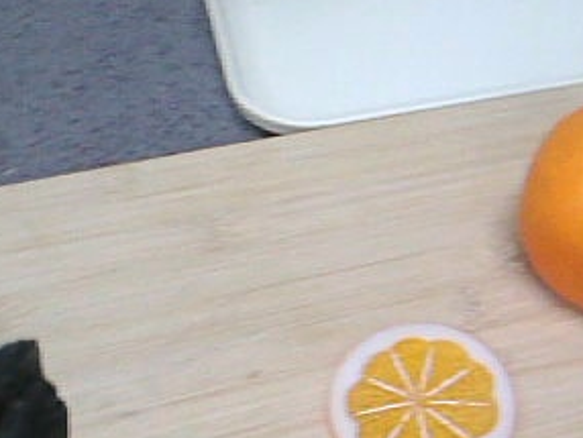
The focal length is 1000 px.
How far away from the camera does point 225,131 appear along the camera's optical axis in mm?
419

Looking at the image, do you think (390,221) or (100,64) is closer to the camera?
(390,221)

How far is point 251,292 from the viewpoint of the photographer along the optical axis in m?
0.34

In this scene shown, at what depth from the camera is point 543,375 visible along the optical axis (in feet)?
1.04

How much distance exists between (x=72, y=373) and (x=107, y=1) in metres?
0.22

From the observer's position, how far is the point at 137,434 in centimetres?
30.5

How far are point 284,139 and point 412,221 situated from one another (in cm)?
6.4

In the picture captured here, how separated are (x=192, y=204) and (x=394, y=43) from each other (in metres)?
0.14

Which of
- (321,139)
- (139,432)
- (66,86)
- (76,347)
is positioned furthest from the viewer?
(66,86)

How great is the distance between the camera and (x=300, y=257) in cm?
35.1

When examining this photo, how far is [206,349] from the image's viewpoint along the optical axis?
0.33 m

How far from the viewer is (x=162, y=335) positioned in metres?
0.33

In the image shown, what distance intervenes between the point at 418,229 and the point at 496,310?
4.4 centimetres

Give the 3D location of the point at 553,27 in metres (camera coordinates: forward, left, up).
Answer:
(0.459, -0.123, 0.090)

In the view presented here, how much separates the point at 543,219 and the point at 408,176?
0.07 meters

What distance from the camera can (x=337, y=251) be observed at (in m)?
0.35

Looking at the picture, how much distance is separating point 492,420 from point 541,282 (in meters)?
0.06

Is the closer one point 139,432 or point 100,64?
point 139,432

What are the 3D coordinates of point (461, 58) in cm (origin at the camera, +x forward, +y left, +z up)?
(44.5, -7.7, 7.3)

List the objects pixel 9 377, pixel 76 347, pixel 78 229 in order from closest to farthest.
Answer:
pixel 9 377 → pixel 76 347 → pixel 78 229

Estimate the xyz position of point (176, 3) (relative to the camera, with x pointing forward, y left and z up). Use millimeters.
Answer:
(481, 54, 103)

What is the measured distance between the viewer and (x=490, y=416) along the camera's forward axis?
30.2 centimetres

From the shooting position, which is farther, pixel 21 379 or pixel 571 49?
pixel 571 49
